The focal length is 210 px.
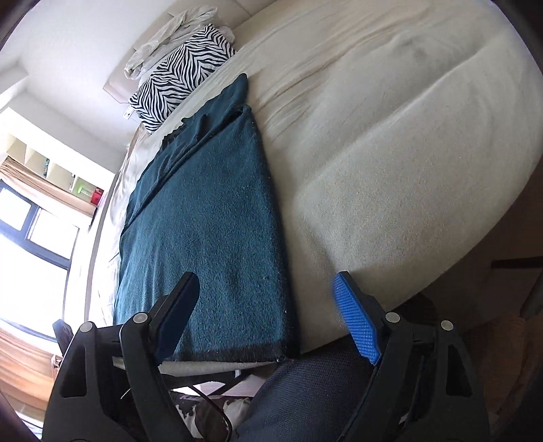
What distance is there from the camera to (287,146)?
213 millimetres

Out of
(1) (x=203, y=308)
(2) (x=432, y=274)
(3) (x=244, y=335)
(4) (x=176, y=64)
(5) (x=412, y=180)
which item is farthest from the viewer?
(4) (x=176, y=64)

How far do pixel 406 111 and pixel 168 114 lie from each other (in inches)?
38.73

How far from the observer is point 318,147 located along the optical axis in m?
0.19

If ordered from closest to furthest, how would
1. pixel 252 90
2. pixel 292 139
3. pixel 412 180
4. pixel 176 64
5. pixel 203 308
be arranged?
pixel 412 180
pixel 203 308
pixel 292 139
pixel 252 90
pixel 176 64

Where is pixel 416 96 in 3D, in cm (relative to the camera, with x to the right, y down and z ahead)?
(13.3, -10.9, 12.7)

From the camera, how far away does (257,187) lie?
201mm

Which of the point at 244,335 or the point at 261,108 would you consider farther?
the point at 261,108

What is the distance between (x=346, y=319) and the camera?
0.09m

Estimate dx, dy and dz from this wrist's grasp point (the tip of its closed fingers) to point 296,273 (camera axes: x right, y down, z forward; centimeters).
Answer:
(1.9, 0.0, 1.0)

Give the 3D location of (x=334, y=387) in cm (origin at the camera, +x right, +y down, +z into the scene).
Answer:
(3.9, 9.7, 8.8)

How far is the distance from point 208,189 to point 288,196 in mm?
130

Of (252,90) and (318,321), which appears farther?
(252,90)

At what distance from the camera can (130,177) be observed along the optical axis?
750mm

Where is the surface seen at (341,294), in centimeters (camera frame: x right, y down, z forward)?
(3.9, 3.9, 10.0)

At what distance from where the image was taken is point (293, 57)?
30.4 cm

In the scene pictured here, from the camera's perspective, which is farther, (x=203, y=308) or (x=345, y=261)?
(x=203, y=308)

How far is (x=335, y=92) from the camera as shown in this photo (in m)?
0.20

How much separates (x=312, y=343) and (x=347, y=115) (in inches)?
7.73

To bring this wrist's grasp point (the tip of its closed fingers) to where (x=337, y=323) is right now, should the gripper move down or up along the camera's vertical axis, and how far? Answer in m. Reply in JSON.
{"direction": "down", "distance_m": 0.025}

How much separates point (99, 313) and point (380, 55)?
91.3 cm

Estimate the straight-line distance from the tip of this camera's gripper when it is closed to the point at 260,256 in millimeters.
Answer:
36

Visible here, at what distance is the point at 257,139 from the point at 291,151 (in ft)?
0.18

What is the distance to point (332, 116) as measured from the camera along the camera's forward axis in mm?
190

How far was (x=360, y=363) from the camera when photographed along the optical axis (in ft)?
0.28

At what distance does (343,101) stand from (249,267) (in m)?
0.19

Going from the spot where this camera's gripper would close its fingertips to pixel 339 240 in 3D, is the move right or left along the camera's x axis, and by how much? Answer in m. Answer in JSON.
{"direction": "right", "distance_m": 0.045}
